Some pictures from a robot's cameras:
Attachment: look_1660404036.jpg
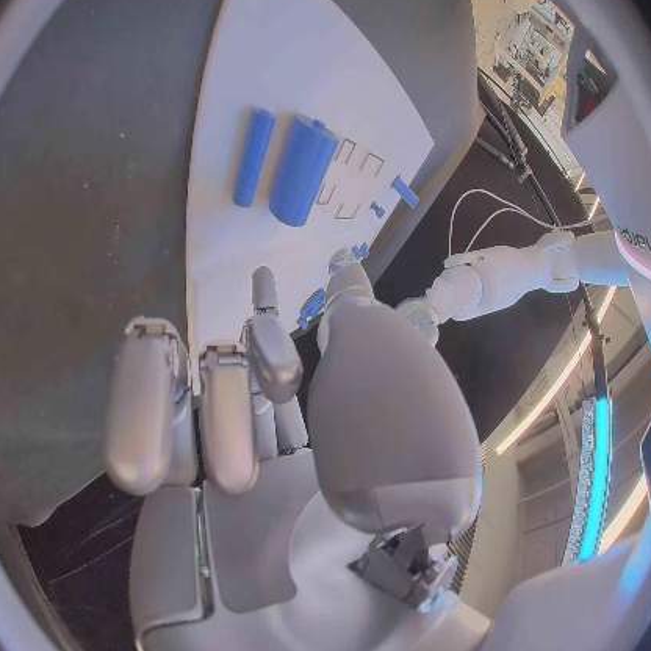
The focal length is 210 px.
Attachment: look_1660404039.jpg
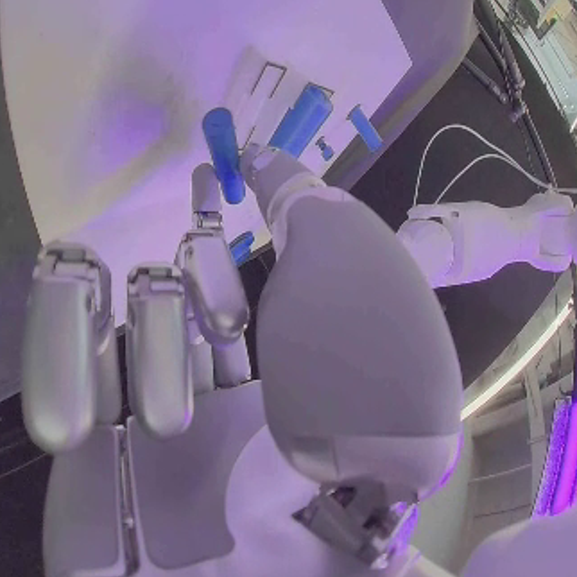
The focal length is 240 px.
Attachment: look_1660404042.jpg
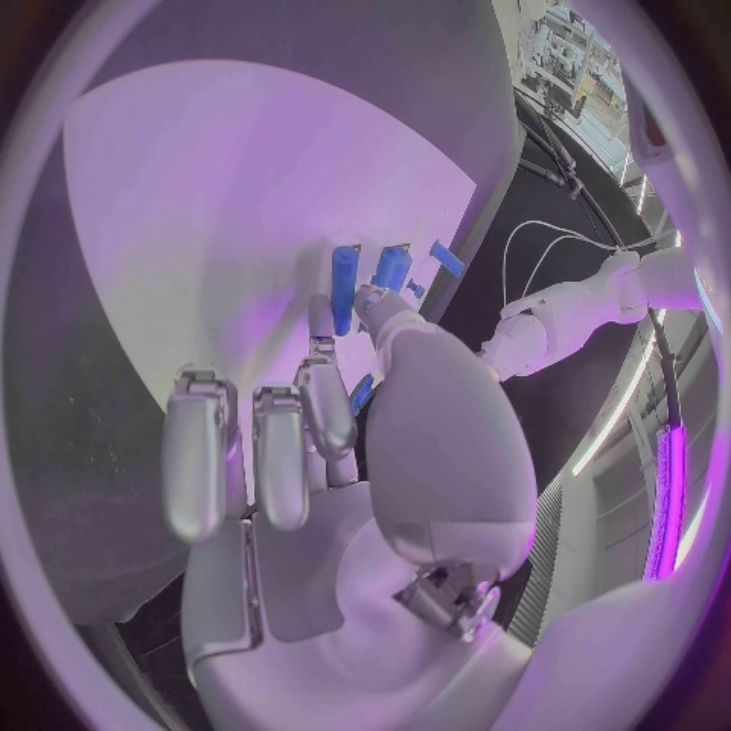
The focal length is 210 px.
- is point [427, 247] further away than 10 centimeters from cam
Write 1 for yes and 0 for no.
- 1
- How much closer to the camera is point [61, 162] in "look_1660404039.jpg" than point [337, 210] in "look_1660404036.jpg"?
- 14.0 centimeters.
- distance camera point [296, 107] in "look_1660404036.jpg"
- Around 10.9 centimeters.
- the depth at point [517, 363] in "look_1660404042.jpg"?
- Around 31.6 centimeters.
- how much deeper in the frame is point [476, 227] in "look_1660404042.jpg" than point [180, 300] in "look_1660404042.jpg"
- Around 32.8 centimeters.
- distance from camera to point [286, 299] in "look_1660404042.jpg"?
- Around 11.6 centimeters.
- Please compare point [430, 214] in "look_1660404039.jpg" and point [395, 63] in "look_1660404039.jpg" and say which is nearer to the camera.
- Point [395, 63] in "look_1660404039.jpg".
